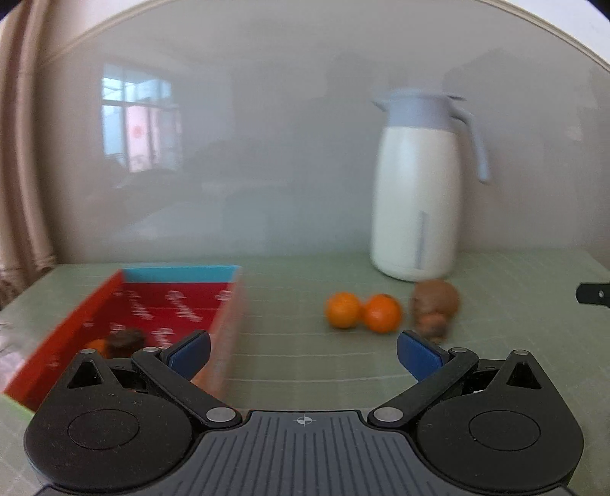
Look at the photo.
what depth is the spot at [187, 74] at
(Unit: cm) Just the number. 39.4
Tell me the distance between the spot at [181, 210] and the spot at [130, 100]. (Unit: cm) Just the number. 25.6
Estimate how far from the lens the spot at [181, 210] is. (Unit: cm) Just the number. 49.0
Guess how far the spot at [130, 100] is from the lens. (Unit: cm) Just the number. 40.8
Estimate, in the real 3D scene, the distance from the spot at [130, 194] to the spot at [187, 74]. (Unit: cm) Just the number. 25.7
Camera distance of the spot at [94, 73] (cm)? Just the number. 37.7
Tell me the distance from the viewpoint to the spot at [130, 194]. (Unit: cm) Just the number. 48.0
